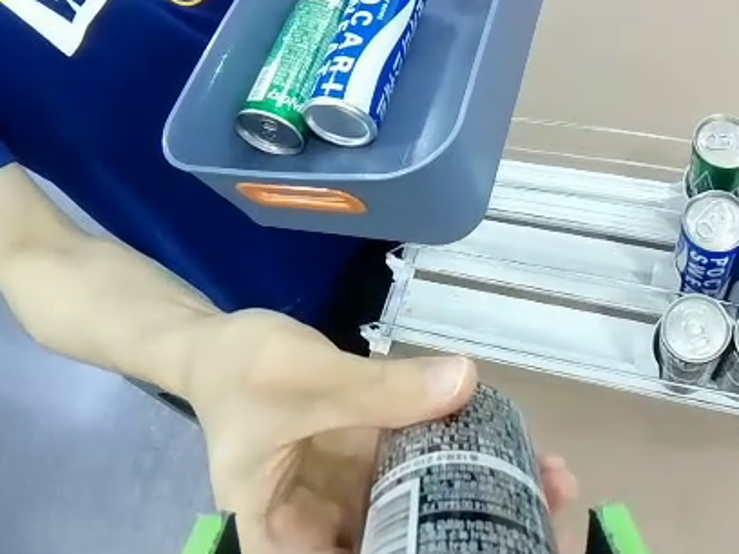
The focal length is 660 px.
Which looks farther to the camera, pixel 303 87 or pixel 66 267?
pixel 303 87

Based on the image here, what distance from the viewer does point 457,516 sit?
0.406 ft

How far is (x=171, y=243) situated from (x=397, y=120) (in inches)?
10.24

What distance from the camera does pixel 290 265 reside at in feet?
2.257

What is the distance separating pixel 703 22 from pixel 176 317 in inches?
26.90

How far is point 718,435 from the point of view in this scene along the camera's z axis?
0.499m

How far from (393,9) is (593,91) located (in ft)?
1.141

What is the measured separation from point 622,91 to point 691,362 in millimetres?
362

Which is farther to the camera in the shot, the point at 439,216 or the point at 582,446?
the point at 582,446

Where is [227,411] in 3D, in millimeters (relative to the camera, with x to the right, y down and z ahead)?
(-51, 48, 228)

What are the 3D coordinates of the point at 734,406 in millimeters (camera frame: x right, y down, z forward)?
(310, 108, 488)

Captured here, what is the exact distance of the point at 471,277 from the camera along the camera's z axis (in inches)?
25.12

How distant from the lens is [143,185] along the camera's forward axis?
538mm

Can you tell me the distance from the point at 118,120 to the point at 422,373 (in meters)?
0.411

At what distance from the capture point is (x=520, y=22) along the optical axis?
38.3cm

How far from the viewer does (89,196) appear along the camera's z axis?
1.735ft

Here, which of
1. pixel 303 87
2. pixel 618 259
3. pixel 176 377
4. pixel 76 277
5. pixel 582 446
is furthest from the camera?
pixel 618 259

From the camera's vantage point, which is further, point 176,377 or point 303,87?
point 303,87

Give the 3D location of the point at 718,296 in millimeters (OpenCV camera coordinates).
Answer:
(294, 13, 498)

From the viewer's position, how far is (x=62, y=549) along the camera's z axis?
1742mm

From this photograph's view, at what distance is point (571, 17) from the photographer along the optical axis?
0.727m

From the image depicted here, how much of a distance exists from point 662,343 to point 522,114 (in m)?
0.345

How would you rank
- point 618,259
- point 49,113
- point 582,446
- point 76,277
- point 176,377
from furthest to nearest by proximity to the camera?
point 618,259, point 582,446, point 49,113, point 76,277, point 176,377
